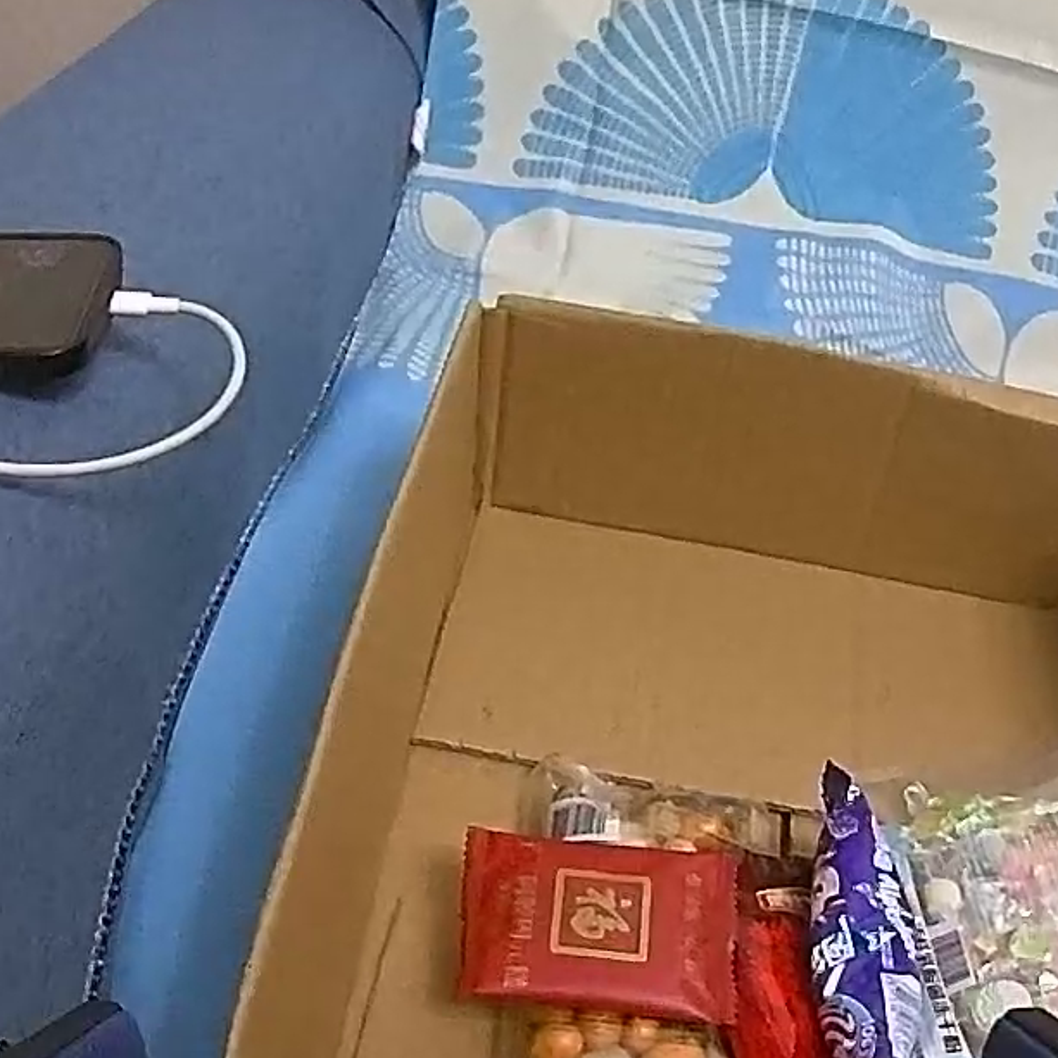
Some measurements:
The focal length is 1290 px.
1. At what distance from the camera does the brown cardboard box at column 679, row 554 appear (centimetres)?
Close to 52.8cm.
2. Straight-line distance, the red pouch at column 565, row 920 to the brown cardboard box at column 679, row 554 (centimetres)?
roughly 21.0cm
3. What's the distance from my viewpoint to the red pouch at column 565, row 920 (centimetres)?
Roughly 36.6cm from the viewpoint.
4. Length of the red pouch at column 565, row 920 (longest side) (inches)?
Estimated 3.1in.
